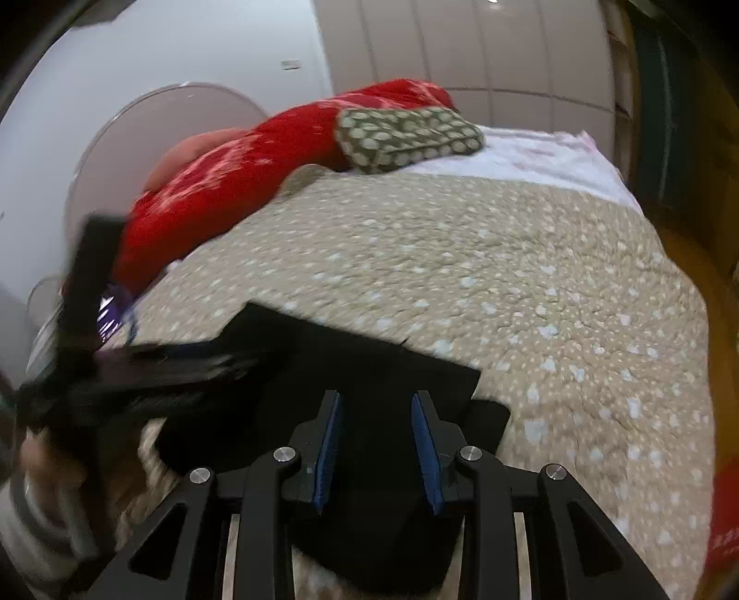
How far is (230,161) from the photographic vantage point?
55.2 cm

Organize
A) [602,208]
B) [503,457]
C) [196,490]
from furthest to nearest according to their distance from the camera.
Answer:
[602,208] > [503,457] > [196,490]

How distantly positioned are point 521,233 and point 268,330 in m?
0.326

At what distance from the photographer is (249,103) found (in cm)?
124.9

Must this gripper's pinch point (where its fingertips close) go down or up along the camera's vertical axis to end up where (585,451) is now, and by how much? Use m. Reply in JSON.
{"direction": "down", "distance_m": 0.046}

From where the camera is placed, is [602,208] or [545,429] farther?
[602,208]

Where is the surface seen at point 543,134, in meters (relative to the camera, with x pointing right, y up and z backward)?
(0.677, 0.762, -0.775)

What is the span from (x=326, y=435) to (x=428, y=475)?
34 millimetres

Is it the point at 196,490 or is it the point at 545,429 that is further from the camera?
the point at 545,429

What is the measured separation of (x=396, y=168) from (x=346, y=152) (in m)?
0.133

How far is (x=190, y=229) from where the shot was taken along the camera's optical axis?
0.481 meters

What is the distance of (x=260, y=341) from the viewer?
19.7 cm

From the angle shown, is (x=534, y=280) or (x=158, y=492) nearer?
(x=158, y=492)

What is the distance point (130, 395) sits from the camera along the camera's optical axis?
89 millimetres

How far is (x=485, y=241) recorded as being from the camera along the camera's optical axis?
0.325m

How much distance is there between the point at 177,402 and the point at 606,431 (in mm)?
261

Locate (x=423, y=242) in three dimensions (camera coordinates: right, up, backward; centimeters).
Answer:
(6.6, 10.8, -34.5)

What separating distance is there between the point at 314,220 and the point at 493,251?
30.6cm

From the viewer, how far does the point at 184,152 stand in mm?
752

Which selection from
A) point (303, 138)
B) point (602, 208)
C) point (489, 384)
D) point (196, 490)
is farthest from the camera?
point (303, 138)

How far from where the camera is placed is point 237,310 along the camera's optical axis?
317 mm

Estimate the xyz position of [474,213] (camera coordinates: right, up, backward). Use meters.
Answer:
(0.152, 0.167, -0.376)

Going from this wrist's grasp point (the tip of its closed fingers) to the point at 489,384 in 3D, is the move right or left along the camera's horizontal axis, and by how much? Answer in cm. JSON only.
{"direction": "right", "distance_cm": 8.6}

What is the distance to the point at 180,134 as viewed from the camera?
98.9 centimetres

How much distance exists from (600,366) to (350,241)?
330 millimetres

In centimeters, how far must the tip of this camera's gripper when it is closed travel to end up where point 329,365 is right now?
5.9

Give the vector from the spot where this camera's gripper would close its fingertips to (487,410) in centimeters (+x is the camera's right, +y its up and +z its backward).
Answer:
(7.0, -1.4, -2.9)
